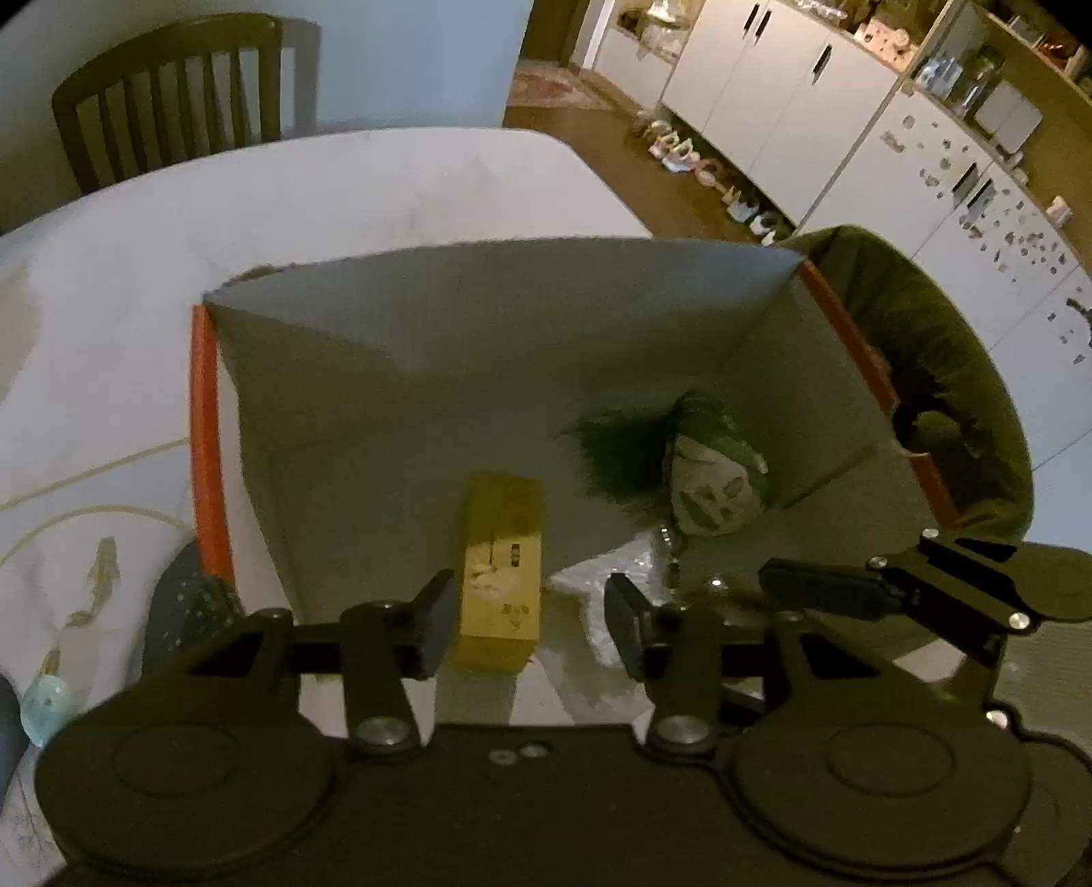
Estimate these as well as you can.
- Looking at the picture, what's the actual width of the yellow box (millimetres)? Use a full sentence.
- The yellow box is roughly 30 millimeters across.
- From end to end, how long is the yellow box (millimetres)? Use a full sentence.
- The object referred to as the yellow box is roughly 83 millimeters long.
- What's the distance to the yellow box from the camera position (millimetres)? Use a full sentence.
- The z-distance from the camera to the yellow box is 198 millimeters.
